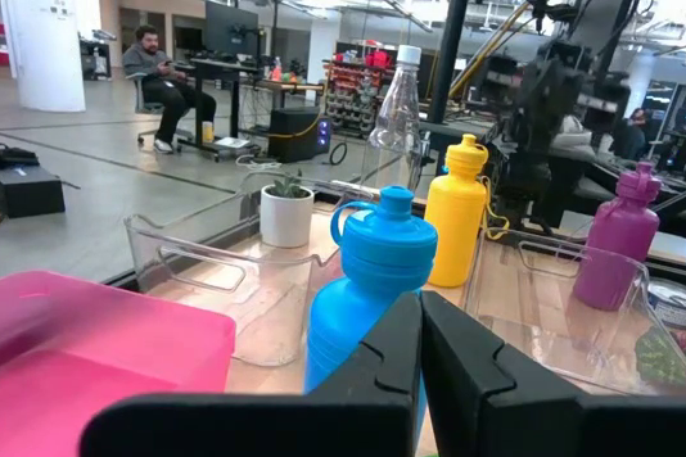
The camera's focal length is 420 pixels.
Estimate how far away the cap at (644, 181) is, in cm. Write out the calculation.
Real span ≈ 5.0 cm
Edge pixels: (620, 176), (660, 185)
Span in the image = √((660 - 620)² + (185 - 176)²) = 41 px
Distance from the camera = focal length × real span / span in the image = 420 × 5.0 / 41 = 51.2 cm
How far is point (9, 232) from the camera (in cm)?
234.6
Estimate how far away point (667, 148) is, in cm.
470.9
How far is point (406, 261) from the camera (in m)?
0.188
